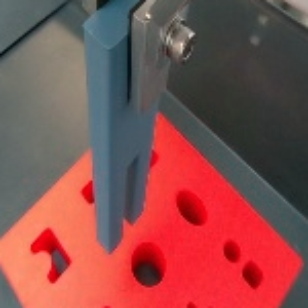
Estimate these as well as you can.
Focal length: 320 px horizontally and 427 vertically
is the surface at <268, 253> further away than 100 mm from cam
Yes.

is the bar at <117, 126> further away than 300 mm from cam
No.

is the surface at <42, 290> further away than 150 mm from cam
Yes.

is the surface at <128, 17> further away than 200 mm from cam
No.

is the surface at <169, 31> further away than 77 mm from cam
Yes.

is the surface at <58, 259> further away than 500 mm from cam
No.

